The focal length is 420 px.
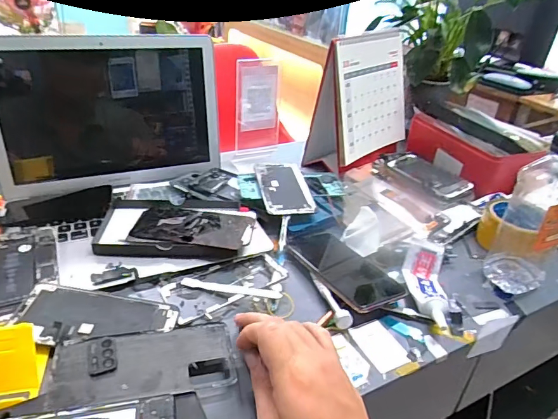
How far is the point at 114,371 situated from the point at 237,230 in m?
0.222

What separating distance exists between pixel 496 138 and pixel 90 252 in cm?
67.7

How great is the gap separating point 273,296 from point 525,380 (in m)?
0.730

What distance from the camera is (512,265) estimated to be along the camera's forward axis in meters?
0.556

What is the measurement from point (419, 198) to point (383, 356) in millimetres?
333

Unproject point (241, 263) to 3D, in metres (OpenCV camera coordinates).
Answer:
(-0.048, 0.069, 0.533)

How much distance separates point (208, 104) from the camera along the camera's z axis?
2.227ft

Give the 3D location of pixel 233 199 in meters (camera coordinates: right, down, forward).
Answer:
(-0.068, -0.015, 0.629)

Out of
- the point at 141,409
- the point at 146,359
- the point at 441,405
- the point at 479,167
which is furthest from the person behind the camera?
the point at 479,167

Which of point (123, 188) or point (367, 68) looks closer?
point (123, 188)

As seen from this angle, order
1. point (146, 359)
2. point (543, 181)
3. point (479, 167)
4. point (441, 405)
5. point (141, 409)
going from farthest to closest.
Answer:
point (479, 167) > point (441, 405) > point (543, 181) > point (146, 359) > point (141, 409)

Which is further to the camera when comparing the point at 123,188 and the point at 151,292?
the point at 123,188

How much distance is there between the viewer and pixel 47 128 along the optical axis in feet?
4.020

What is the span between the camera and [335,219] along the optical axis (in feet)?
1.994

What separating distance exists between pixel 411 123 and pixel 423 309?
49.0 centimetres

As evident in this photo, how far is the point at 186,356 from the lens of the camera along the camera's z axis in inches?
15.24

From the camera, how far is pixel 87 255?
1.653 ft

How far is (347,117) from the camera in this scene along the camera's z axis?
28.04 inches

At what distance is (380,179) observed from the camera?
0.716m

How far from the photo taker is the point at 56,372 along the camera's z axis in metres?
0.366

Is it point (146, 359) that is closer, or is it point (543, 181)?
point (146, 359)

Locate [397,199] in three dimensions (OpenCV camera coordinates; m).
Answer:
(0.190, -0.017, 0.675)

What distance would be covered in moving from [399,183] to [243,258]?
0.336 m
